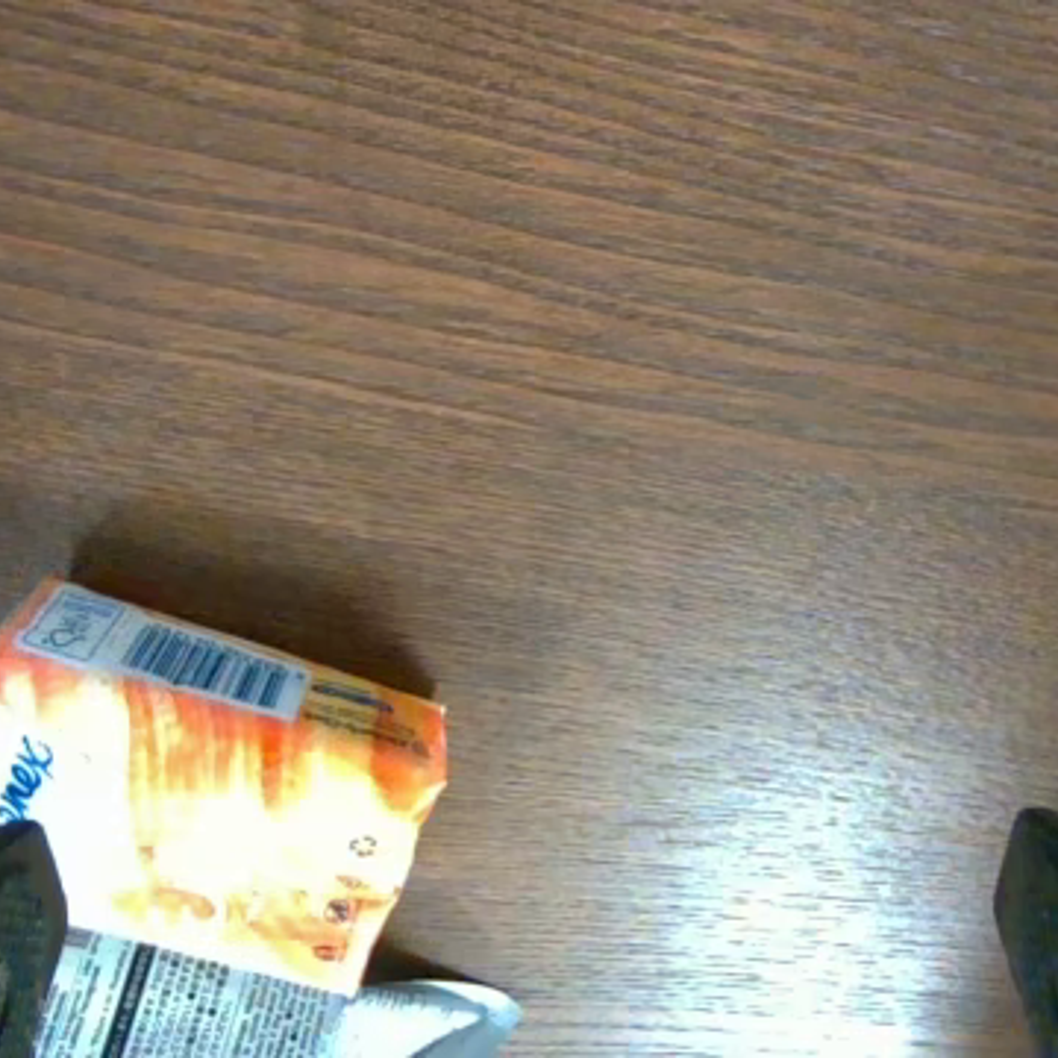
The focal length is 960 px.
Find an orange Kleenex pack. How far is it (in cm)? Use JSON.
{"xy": [224, 774], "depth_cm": 15.4}
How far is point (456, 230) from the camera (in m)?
0.154
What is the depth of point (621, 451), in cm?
16.8
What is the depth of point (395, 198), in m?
0.152
